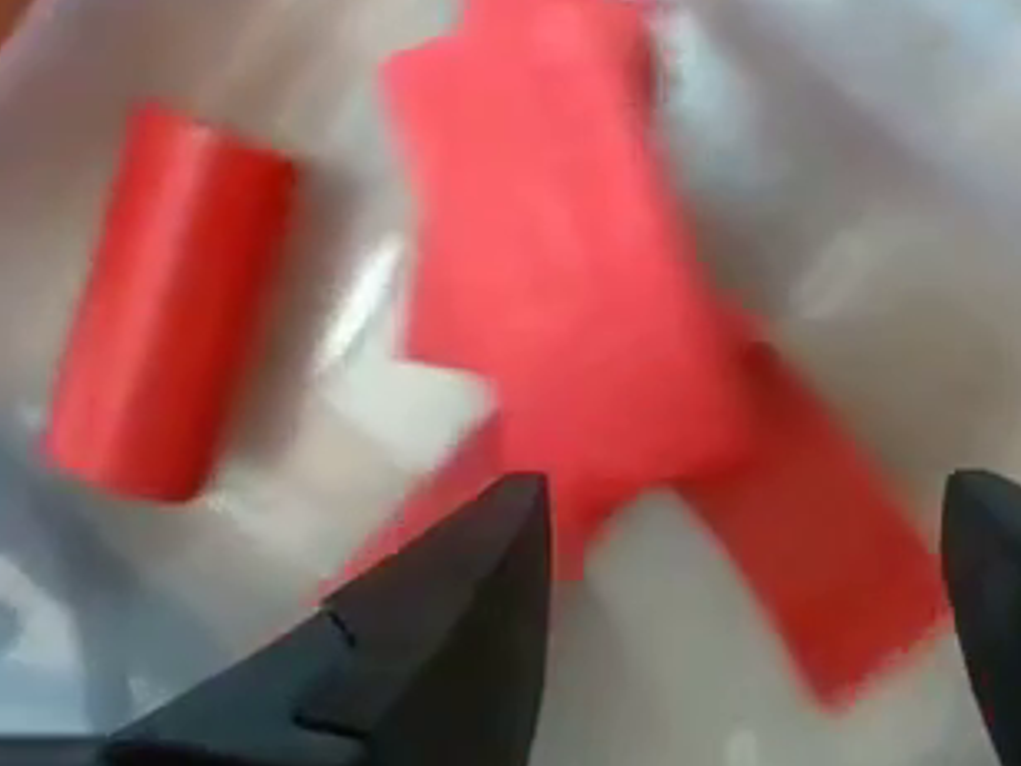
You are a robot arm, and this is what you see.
Based on the photo, the length of the red cylinder is estimated at 6.8 cm.
In this image, the depth of the red cylinder is roughly 18.9 cm.
